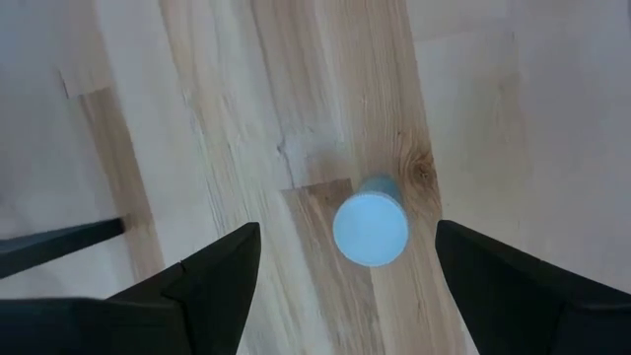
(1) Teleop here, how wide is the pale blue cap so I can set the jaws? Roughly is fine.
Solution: ~25 millimetres.
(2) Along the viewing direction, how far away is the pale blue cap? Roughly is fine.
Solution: ~111 millimetres.
